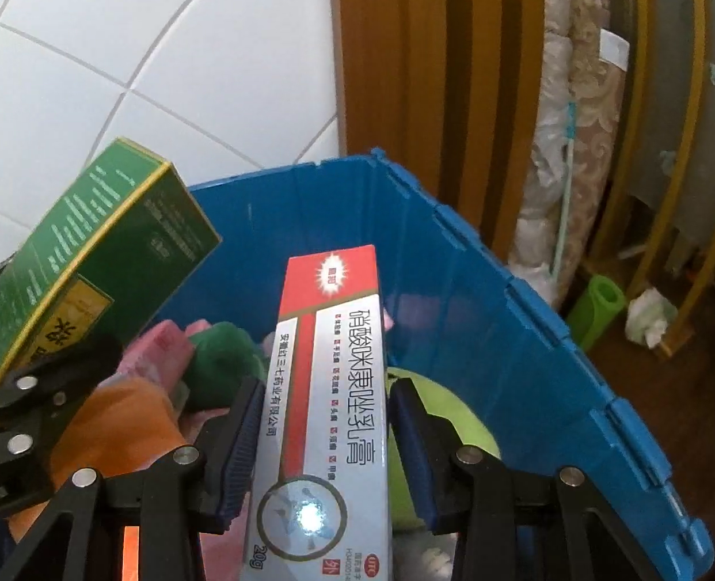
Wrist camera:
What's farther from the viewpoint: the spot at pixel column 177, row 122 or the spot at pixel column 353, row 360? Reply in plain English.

That would be the spot at pixel column 177, row 122.

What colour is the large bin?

The large bin is blue.

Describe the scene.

A black gripper holds a red-and-white carton with Chinese writing over a blue plastic bin containing soft, colourful items. A green box with gold edges is at the left, in front of a white tiled wall. Behind the bin are brown wooden slats, wrapped rolls and a dark floor with a green cylinder on it.

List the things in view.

In view are a gripper, an ointment carton, a green box, a plastic bin with soft colourful items in it, a tiled wall, wooden slats, wrapped rolls and a green cylinder on the floor.

